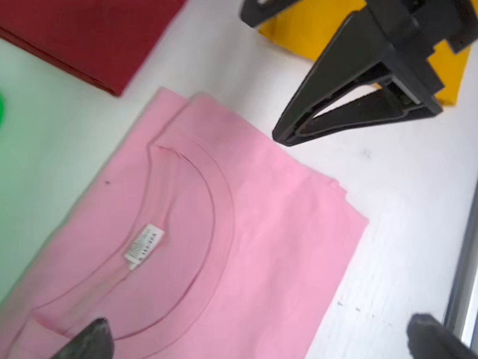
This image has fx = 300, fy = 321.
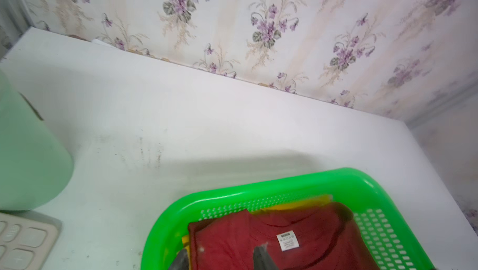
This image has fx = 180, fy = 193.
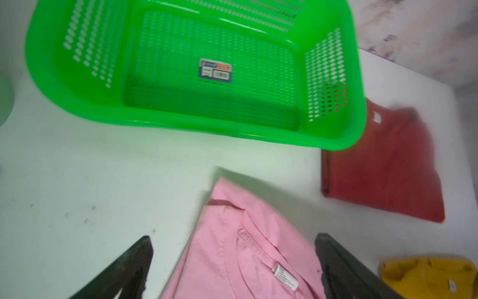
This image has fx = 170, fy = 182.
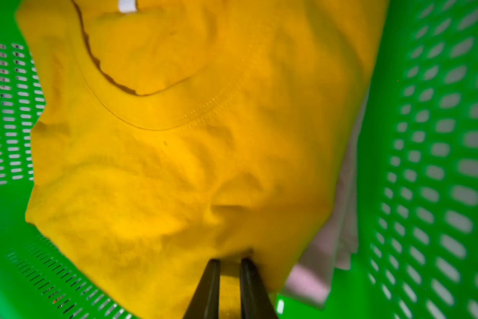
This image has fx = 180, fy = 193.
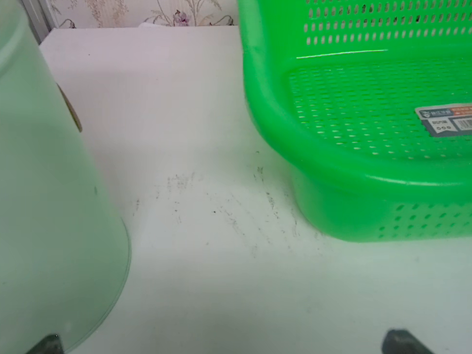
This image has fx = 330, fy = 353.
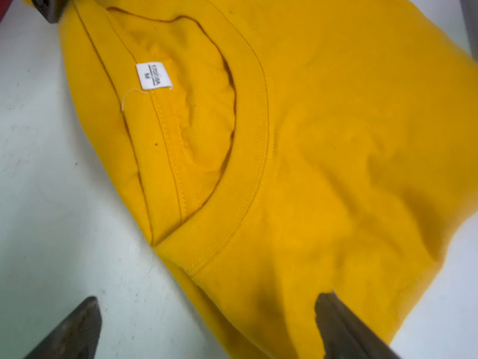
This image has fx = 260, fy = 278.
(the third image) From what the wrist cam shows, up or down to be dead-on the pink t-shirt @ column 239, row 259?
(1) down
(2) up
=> (1) down
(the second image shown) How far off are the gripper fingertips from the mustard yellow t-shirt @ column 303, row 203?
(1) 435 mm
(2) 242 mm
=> (2) 242 mm
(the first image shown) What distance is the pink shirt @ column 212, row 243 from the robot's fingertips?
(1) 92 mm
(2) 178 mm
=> (2) 178 mm
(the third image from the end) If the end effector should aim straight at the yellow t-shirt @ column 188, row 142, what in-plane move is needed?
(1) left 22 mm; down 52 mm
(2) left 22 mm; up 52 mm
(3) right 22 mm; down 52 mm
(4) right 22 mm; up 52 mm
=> (2) left 22 mm; up 52 mm
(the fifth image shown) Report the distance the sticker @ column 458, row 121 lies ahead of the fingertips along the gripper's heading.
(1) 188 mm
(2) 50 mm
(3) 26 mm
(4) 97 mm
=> (1) 188 mm
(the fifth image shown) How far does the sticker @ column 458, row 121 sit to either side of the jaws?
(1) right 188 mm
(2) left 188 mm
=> (1) right 188 mm
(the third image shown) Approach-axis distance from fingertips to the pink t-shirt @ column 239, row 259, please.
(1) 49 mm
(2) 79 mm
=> (2) 79 mm
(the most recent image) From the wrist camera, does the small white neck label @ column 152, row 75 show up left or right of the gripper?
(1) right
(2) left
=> (2) left
